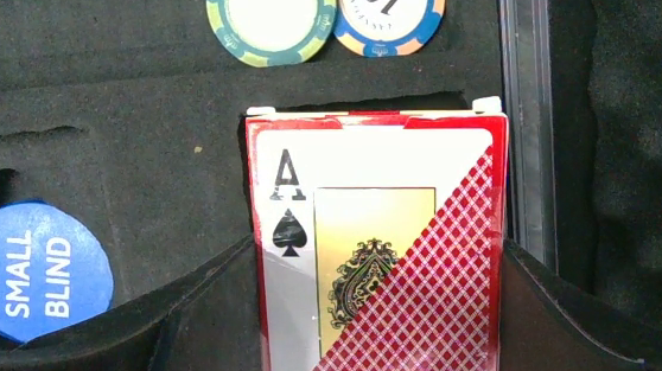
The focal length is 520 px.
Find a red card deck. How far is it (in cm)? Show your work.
Location: (377, 185)
Edge pixels: (260, 275), (497, 275)
Size in the image = 497 - 260 = 237 px
True size ≈ 6.1 cm
Depth = focal length * true size / size in the image = 520 * 6.1 / 237 = 13.4 cm
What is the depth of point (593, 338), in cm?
7.7
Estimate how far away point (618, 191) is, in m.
0.153
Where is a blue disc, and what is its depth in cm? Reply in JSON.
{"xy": [36, 282], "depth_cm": 16.4}
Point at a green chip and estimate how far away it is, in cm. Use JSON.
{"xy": [269, 1], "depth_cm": 15.7}
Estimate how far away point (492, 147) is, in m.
0.123
